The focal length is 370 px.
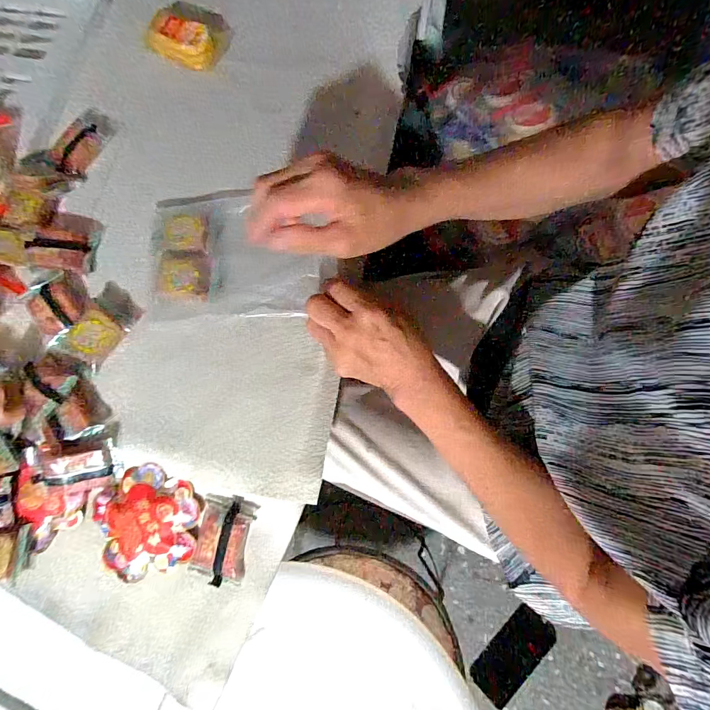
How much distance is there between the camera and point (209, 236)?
36.6 centimetres

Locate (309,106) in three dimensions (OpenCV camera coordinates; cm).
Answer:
(-5.0, -27.3, 40.2)

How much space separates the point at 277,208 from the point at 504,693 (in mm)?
905

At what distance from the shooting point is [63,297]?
1.171ft

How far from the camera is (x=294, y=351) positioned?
349 mm

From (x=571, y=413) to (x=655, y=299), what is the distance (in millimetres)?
103

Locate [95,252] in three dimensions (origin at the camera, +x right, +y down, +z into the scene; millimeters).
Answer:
(-265, -104, 375)

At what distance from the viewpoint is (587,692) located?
0.673m

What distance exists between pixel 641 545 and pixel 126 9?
2.371 ft

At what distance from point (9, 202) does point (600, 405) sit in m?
0.581

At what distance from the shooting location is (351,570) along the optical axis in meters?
0.470

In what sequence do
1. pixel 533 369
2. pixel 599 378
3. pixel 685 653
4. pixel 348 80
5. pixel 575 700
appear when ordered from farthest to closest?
pixel 575 700 > pixel 348 80 > pixel 533 369 > pixel 599 378 > pixel 685 653

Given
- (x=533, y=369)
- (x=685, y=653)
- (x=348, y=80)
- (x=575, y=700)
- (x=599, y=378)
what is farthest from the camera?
(x=575, y=700)

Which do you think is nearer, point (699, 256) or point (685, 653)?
point (685, 653)

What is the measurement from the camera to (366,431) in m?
0.395

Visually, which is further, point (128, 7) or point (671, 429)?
point (128, 7)

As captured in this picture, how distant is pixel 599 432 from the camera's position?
276 mm

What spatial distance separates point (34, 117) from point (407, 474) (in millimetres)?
562

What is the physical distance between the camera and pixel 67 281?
0.362 m

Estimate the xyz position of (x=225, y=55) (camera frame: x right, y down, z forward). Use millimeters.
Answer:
(-144, -332, 407)

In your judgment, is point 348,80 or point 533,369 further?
point 348,80

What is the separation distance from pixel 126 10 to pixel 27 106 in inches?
6.56

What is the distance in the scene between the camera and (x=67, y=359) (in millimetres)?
353
